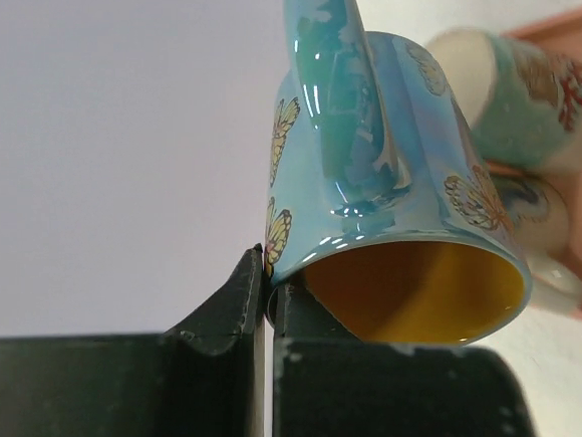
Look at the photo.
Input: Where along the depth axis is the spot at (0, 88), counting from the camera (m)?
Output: 0.472 m.
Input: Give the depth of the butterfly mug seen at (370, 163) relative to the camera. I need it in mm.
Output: 100 mm.
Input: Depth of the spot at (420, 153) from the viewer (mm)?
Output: 116 mm.
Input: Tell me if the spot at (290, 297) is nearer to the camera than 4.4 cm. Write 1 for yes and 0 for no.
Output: 0
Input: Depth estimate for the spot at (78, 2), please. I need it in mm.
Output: 509 mm.
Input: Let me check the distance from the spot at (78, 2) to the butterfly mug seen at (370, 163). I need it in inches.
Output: 22.6 in.
